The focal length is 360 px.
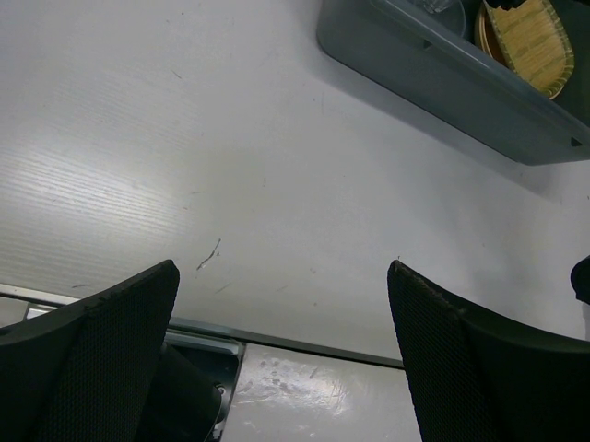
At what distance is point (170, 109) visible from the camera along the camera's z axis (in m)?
0.376

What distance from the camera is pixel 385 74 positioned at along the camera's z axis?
0.465 m

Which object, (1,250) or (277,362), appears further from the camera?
(277,362)

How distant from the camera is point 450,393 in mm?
87

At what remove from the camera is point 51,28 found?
13.22 inches

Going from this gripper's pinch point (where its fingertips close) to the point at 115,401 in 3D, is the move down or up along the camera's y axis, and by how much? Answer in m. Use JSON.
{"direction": "down", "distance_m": 0.031}

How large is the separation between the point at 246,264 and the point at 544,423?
35.2 centimetres

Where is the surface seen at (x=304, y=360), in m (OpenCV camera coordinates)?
(0.011, 0.155, 0.411)

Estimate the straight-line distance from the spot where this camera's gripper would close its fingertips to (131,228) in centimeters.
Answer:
25.4

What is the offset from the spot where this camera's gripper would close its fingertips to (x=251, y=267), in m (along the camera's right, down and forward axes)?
(-0.042, 0.031, 0.250)

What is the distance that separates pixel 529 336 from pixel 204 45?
0.419 m

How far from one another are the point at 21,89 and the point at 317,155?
30.3cm

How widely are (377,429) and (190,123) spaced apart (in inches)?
16.73

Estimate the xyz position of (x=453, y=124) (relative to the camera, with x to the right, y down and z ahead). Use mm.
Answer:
(240, -151, 547)

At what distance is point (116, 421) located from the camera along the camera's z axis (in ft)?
0.319

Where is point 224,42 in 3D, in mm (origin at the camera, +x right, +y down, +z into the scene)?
(-80, -206, 407)

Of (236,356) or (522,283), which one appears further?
(522,283)

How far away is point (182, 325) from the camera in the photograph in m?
0.365

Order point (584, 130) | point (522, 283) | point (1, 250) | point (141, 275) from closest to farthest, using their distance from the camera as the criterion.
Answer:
1. point (141, 275)
2. point (1, 250)
3. point (584, 130)
4. point (522, 283)

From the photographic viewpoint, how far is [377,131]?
489 millimetres

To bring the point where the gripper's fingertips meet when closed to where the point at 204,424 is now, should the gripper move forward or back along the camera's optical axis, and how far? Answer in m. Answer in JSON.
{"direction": "forward", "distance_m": 0.088}

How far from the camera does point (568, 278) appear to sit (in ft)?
2.132

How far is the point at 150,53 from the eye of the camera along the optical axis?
1.221ft

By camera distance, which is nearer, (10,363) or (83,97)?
(10,363)

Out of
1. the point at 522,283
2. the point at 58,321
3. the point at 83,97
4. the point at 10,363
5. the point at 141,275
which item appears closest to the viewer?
the point at 10,363

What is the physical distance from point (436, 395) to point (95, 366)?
8.7 cm

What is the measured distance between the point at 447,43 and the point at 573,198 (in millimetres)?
509
